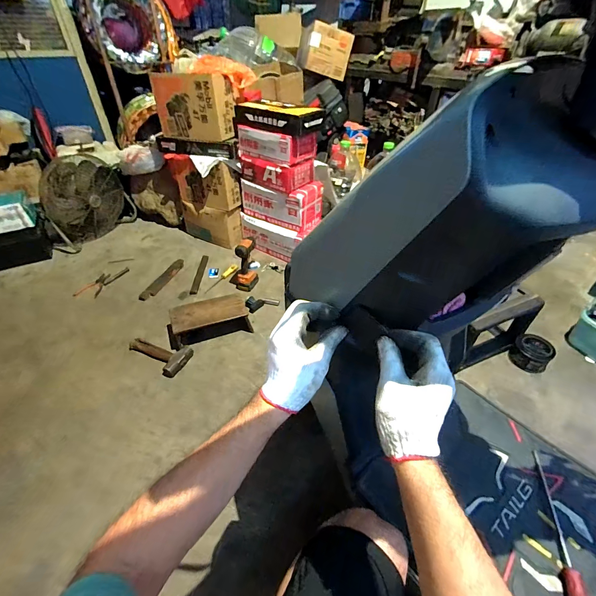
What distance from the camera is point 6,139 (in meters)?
1.54

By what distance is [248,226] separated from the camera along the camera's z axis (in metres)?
1.86

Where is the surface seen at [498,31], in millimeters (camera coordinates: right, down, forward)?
(1090, -1447, 1673)

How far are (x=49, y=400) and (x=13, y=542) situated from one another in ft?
1.26

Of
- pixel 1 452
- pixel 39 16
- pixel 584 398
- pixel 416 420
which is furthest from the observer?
pixel 39 16

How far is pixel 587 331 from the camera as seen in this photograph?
132.0cm

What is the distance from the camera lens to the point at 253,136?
4.869ft

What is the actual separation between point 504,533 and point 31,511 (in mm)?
1252

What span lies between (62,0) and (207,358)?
223.0cm

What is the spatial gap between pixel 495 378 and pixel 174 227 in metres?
1.97

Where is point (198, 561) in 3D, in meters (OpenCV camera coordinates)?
(-0.246, 0.651, 0.760)

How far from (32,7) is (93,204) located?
105.9 cm

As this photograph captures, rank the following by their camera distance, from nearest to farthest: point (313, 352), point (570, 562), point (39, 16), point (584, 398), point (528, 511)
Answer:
point (313, 352), point (570, 562), point (528, 511), point (584, 398), point (39, 16)

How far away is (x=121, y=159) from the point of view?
1.88m

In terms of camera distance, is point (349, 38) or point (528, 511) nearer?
point (528, 511)

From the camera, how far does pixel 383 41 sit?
214.3cm

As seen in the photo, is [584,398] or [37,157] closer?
[584,398]

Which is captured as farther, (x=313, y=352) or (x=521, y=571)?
(x=521, y=571)

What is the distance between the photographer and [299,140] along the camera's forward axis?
138.2 cm

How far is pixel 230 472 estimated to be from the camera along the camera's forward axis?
35.1 cm

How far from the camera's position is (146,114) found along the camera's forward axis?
2013 millimetres

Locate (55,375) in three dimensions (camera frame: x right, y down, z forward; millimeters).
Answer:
(-982, 314, 1248)

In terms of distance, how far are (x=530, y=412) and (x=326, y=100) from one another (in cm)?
212.9
